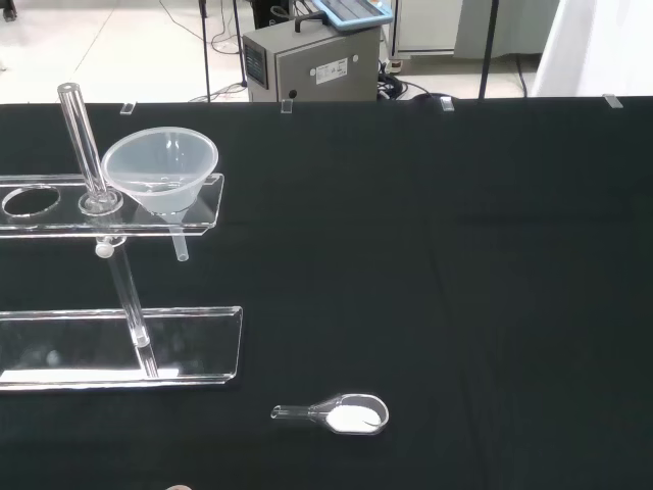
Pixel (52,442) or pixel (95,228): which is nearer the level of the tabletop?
Pixel (52,442).
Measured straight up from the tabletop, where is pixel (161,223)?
18.2cm.
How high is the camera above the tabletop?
49.3cm.
